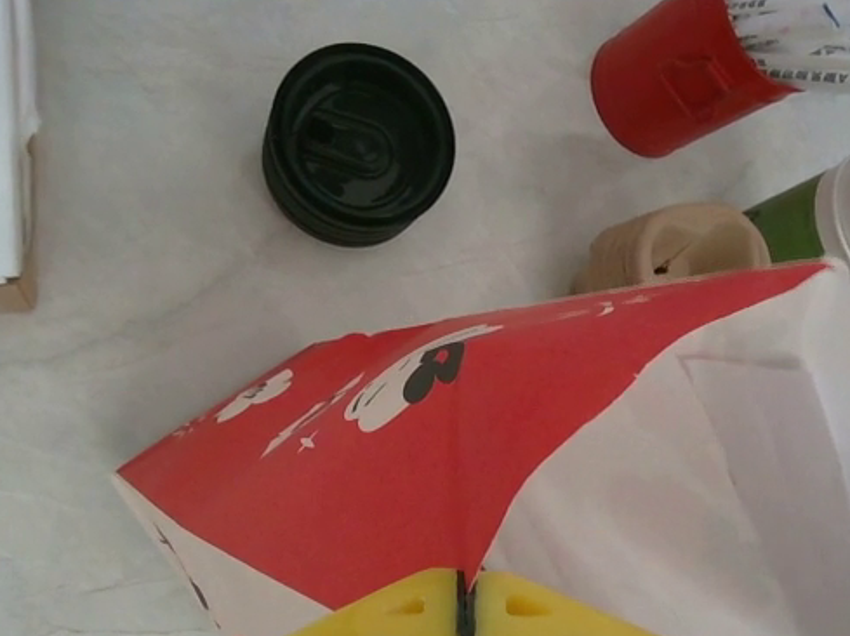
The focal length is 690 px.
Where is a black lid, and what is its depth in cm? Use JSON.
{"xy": [360, 136], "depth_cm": 33.9}
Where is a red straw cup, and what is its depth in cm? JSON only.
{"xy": [673, 79], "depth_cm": 41.0}
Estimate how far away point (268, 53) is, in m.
0.366
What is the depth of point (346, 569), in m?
0.121
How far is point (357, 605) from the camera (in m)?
0.078
